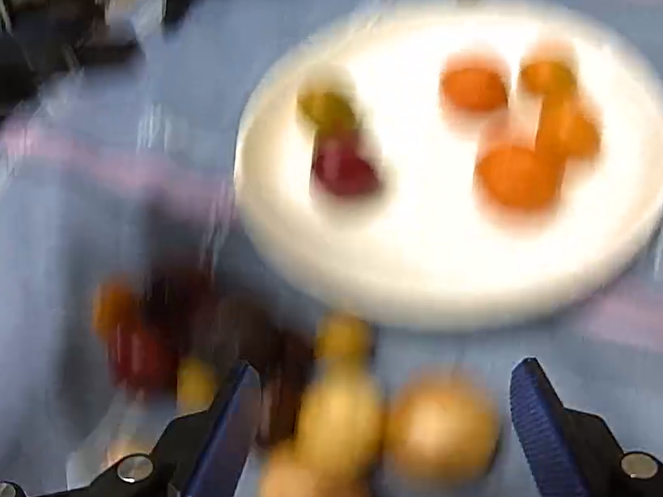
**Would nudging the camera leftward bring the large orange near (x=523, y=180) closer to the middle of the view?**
no

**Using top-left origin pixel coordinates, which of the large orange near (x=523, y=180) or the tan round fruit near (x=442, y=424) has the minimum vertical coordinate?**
the large orange

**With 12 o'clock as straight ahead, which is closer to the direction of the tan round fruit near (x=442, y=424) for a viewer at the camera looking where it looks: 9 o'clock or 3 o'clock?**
3 o'clock

